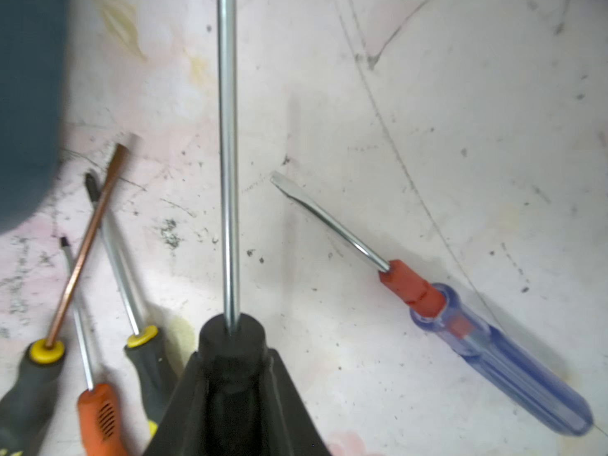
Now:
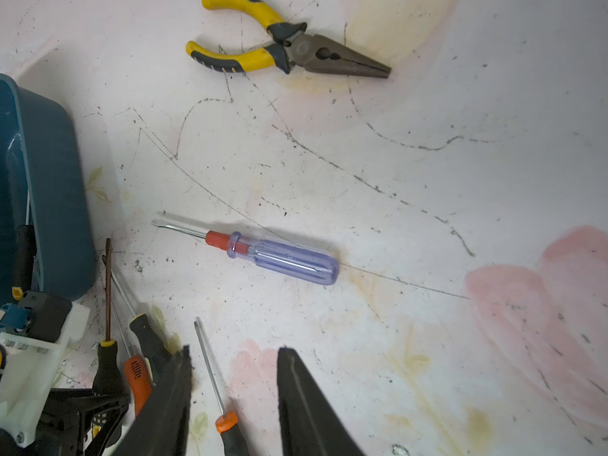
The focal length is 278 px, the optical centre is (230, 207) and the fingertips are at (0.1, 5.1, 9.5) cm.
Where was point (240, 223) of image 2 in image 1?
[436, 263]
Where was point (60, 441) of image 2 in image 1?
out of view
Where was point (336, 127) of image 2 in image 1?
out of view
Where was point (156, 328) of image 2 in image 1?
[174, 360]
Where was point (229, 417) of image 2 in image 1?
out of view
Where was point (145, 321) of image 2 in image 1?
[161, 347]
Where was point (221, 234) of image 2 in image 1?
[416, 277]
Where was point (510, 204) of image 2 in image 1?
out of view
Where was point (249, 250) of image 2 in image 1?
[467, 336]
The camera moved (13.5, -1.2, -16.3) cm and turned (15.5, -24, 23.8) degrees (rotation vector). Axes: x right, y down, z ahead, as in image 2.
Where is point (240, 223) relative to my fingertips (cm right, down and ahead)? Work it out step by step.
Same point in image 1: (436, 263)
Lens distortion: small
Without the rotation = (436, 263) rotated by (-15.5, 24, -23.8) degrees = (786, 216)
Parallax in x = 786 − 240 = 546 px
Pixels from centre = 786 − 230 = 556 px
Depth = (focal length × move right − pixels from centre × move ahead) ÷ parallax = (278 × 13.5 − 556 × (-16.3)) ÷ 546 = (3753 − (-9062.8)) ÷ 546 = 12815.8 ÷ 546 = 23.5 cm
Right of the camera = (x − centre x) × depth ÷ focal length = (240 − 230) × 23.5 ÷ 278 = 0.8 cm
Down from the camera = (y − centre y) × depth ÷ focal length = (223 − 207) × 23.5 ÷ 278 = 1.4 cm
From the fingertips = (right, down, depth) − fingertips = (0.8, 1.4, 23.5) − (0.1, 5.1, 9.5) = (0.7, -3.7, 14.0) cm
If I closed now, would that point be between the fingertips? no
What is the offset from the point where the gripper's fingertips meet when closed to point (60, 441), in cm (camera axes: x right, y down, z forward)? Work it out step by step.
Same point in image 1: out of view, so can't triangulate
Estimated depth ≈ 19.3 cm
Right of the camera ≈ -11.8 cm
Down from the camera ≈ 15.2 cm
From the fingertips = (right, down, depth) − fingertips = (-11.8, 15.2, 19.3) − (0.1, 5.1, 9.5) = (-11.9, 10.1, 9.8) cm
If I closed now, would that point be between the fingertips? no
